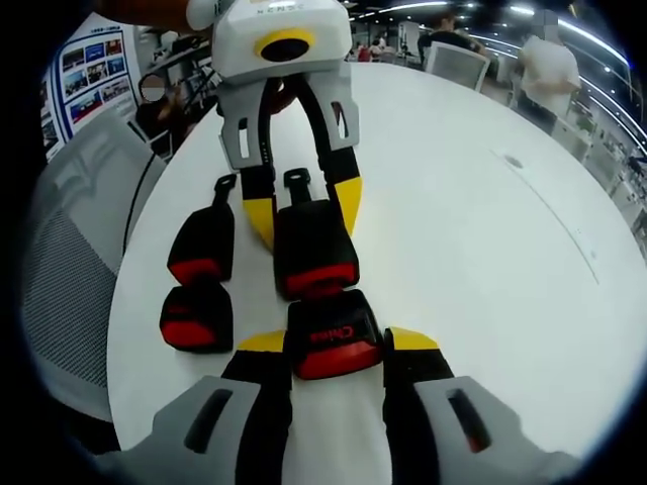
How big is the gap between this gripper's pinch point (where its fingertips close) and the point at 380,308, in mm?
35

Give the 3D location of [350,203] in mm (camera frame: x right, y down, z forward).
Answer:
(16, -27, 160)

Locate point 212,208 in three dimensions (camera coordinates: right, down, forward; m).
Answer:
(-0.105, -0.028, 0.171)

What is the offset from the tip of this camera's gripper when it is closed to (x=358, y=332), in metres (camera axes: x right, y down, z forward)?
(0.011, -0.013, -0.023)

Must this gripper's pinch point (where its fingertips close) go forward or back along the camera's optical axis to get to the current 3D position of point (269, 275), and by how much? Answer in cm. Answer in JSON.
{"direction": "forward", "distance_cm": 3.3}

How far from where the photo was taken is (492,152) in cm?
27.5

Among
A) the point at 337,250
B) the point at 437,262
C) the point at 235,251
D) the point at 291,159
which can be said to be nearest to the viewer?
the point at 337,250

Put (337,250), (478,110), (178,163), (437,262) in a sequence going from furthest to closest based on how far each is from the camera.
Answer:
(478,110)
(178,163)
(437,262)
(337,250)

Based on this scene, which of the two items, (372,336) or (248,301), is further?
(248,301)

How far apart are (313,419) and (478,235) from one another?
0.655ft

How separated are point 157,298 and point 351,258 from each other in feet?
0.591

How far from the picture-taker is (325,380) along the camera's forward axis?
0.109 metres

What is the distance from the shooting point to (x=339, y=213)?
160 mm

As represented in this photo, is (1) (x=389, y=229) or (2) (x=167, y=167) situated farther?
(2) (x=167, y=167)

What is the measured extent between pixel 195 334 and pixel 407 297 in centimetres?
14.4

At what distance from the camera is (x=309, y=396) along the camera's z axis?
10.2cm

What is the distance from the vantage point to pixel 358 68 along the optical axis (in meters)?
0.905

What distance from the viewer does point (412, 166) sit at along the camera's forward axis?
24.0 centimetres

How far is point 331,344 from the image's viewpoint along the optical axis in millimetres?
99

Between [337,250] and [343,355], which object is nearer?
[343,355]

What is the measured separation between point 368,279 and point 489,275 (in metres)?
0.106

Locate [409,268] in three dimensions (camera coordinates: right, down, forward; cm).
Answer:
(6.1, 2.2, 15.3)

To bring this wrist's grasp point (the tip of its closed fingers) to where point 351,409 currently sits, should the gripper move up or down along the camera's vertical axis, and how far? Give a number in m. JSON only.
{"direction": "down", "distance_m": 0.038}

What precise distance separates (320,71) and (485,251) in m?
0.197

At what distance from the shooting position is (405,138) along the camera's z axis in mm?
290

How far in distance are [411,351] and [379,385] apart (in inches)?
1.81

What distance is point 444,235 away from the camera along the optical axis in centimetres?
17.0
